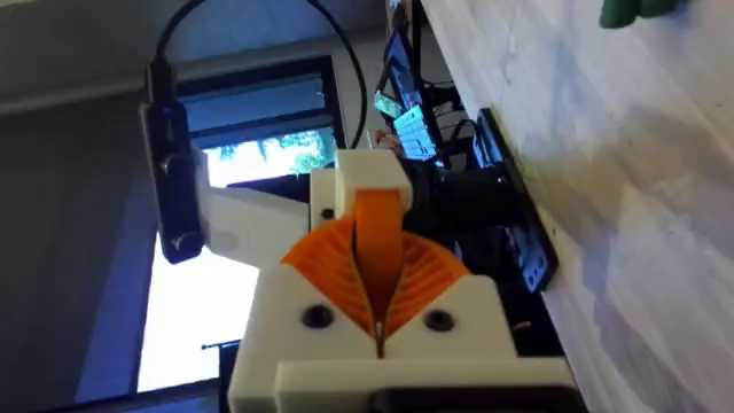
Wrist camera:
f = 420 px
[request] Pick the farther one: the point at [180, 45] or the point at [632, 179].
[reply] The point at [180, 45].
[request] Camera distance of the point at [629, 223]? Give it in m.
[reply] 0.26 metres.
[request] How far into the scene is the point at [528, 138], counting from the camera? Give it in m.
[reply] Roughly 0.39 metres.
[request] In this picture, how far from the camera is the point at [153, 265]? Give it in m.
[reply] Approximately 3.46 metres.
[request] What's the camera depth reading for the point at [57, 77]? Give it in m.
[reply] It's about 4.23 metres away.
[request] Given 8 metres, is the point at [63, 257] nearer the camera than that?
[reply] yes
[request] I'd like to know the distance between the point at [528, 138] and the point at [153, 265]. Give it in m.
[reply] Close to 3.69 metres.
